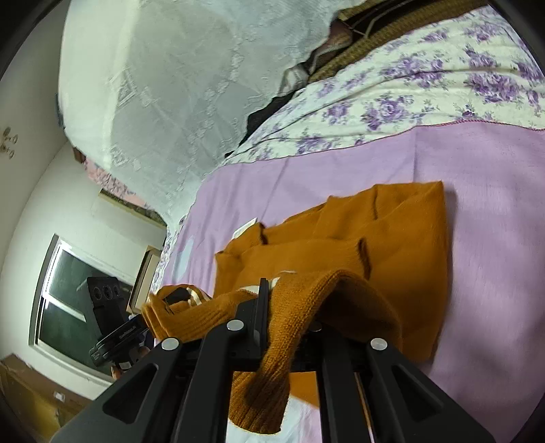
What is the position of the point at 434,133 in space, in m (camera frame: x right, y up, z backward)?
(0.149, 0.091, -0.137)

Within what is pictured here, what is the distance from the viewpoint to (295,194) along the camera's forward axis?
30.4 centimetres

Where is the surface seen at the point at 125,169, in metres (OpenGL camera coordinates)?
(-0.839, 0.351, -0.925)

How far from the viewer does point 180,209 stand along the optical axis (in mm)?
1086

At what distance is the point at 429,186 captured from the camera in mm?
118

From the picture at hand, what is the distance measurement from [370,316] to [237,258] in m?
0.251

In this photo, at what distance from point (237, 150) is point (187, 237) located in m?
0.383

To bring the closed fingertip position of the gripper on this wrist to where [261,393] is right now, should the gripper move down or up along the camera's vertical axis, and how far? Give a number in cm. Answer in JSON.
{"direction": "down", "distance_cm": 2.6}

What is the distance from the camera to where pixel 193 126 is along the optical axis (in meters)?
0.687

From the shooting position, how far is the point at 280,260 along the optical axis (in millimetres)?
236

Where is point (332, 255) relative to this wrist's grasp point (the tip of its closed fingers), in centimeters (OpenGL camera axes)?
(5.0, 1.5, -5.2)

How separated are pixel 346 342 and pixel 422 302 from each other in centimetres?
6.8

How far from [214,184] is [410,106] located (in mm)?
639

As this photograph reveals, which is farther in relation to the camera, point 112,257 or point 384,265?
point 112,257

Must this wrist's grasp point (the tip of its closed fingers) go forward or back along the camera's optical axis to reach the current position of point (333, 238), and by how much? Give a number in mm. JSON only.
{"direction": "forward", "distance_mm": 63}

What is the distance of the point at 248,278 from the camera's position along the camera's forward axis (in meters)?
0.283

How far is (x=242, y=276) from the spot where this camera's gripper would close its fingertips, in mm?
183

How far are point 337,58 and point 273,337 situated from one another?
1.848 ft

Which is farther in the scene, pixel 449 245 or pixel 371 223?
pixel 371 223

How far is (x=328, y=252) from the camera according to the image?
18.5 centimetres

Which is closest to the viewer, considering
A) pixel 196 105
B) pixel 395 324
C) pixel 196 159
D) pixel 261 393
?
pixel 261 393

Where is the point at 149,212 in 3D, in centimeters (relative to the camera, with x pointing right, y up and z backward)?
(-120.2, 18.0, -174.9)

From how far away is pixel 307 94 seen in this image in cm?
36.8

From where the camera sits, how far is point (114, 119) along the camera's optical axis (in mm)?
630

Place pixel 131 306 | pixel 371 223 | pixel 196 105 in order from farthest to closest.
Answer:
pixel 131 306
pixel 196 105
pixel 371 223

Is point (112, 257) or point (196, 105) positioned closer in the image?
point (196, 105)

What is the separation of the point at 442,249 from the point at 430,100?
17.7 centimetres
